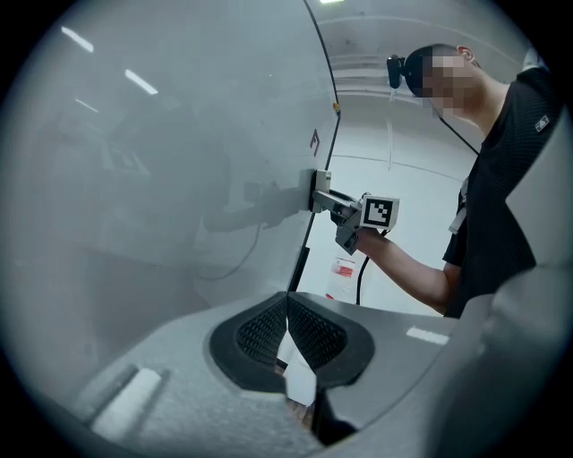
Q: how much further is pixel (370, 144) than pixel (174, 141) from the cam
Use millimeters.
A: approx. 1205 mm
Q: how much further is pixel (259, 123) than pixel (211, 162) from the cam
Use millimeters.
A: approx. 34 mm
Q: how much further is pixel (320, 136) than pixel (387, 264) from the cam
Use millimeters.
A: approx. 77 mm
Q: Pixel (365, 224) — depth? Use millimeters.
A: approx. 260 mm
